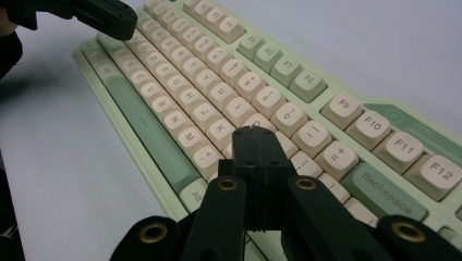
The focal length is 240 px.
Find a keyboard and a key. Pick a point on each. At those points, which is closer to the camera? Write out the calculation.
Keyboard: at (203, 78), depth ≈ 17.9 cm
Key: at (400, 149), depth ≈ 12.4 cm
Comparison: 12.4 < 17.9
Answer: key
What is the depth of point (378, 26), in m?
0.224
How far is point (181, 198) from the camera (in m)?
0.140
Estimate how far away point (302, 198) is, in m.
0.063
